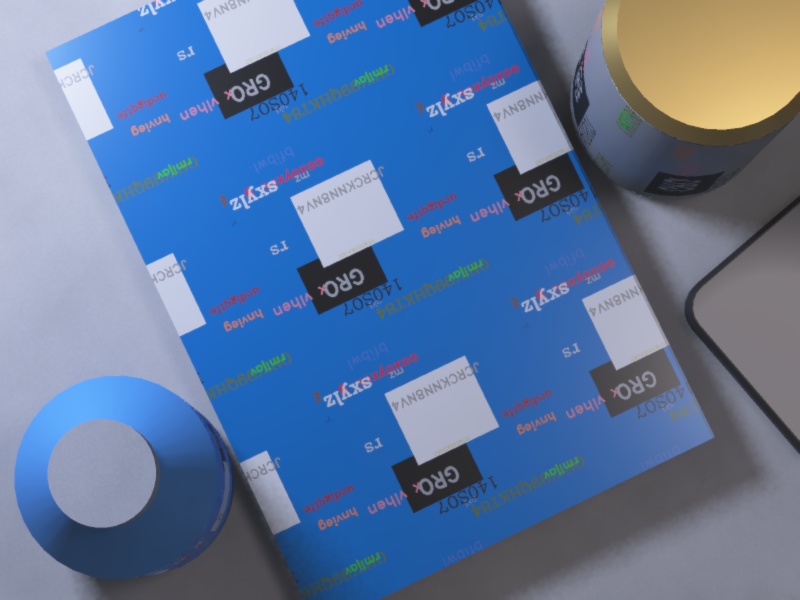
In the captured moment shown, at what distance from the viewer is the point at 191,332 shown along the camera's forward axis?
81.1cm

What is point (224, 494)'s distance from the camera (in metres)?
0.776

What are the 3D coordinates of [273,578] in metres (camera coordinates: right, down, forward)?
(-0.041, 0.091, 0.823)

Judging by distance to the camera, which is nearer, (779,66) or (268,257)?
(779,66)

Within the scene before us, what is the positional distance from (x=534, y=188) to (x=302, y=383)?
98 mm

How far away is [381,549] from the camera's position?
805 millimetres

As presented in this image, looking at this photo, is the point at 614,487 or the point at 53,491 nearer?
the point at 53,491

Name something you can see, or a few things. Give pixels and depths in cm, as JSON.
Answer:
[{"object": "can", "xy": [685, 90], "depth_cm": 71.6}]

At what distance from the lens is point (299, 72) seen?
0.819m

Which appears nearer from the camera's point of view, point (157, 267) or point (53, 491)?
point (53, 491)

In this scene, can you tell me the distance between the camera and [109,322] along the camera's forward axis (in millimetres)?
830

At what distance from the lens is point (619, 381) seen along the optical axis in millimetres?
811

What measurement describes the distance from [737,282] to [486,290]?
84 mm

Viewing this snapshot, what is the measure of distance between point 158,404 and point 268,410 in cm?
8.3

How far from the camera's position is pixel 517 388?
0.810 meters

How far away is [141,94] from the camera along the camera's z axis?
0.818m

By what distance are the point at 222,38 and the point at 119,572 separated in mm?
188

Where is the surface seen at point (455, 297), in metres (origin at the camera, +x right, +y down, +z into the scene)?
(0.018, -0.001, 0.813)
